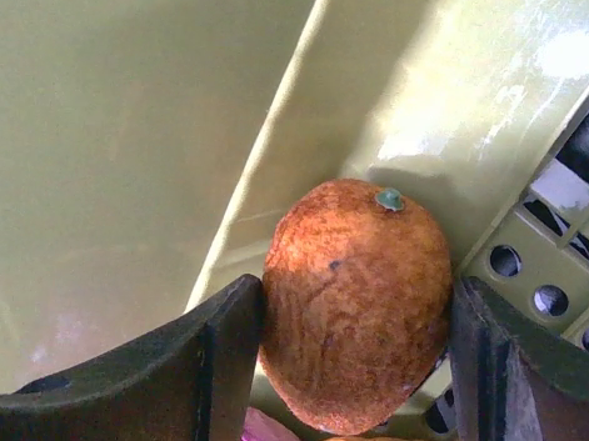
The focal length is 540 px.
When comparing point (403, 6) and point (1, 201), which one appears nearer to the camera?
point (1, 201)

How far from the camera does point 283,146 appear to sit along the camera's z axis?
0.457ft

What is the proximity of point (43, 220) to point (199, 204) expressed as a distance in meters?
0.036

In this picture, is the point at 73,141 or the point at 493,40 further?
the point at 493,40

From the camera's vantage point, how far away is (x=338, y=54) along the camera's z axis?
5.01 inches

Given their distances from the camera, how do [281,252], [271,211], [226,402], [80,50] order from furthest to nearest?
[271,211] → [281,252] → [226,402] → [80,50]

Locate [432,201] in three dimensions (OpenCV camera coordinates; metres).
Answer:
(0.040, -0.005, 0.152)

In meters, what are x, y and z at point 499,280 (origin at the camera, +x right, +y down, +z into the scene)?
(0.057, 0.017, 0.145)

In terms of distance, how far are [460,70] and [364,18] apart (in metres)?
0.031

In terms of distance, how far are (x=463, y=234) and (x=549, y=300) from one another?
30mm

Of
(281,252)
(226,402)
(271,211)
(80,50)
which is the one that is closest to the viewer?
(80,50)

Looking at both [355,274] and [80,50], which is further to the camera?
[355,274]

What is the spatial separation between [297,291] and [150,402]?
55 millimetres

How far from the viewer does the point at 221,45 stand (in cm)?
10.6

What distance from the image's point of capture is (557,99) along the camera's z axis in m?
0.122

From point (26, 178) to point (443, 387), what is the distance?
0.119 m

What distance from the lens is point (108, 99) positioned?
99 mm

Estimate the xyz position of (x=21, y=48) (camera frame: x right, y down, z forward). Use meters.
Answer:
(-0.038, -0.025, 0.084)

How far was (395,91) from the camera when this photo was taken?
0.148 m

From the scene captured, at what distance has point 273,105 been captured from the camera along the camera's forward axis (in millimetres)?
128

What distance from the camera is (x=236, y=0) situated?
0.101 metres

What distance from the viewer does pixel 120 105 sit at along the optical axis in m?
0.101

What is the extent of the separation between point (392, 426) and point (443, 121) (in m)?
0.092
